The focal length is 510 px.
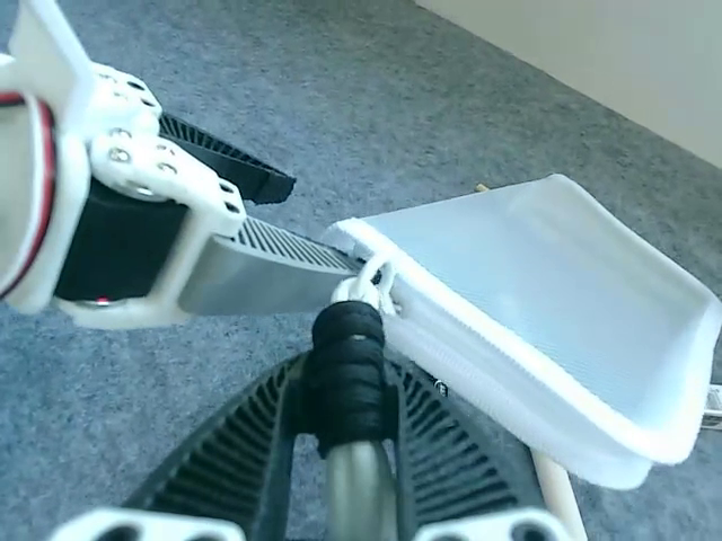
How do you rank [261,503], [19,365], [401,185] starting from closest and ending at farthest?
[261,503] < [19,365] < [401,185]

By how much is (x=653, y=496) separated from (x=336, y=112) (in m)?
0.319

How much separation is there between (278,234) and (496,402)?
9.1 cm

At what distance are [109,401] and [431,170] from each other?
0.243 meters

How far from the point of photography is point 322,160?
0.350 meters

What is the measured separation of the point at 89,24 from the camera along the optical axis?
444 mm

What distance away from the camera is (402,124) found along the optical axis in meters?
0.394

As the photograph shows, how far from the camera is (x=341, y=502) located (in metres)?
0.101

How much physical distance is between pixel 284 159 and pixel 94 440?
208 mm

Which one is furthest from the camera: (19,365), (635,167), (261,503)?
(635,167)

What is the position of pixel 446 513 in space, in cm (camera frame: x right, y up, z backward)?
(1.1, -3.7, -7.7)

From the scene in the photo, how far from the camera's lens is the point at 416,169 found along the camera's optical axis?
1.167ft

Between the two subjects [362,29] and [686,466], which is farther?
[362,29]

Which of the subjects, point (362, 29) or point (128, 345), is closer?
point (128, 345)

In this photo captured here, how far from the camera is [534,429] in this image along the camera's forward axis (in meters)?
0.166

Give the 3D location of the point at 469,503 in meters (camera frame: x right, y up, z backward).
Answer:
(0.015, -0.036, -0.078)

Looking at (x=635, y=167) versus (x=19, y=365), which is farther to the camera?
(x=635, y=167)

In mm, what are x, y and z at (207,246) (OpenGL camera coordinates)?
(-40, 6, -122)

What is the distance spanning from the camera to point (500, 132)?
1.324ft

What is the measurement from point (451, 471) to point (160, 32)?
0.483 m

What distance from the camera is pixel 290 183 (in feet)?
0.716

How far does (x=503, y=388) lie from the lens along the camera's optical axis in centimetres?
16.9

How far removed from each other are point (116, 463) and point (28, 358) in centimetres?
6.7
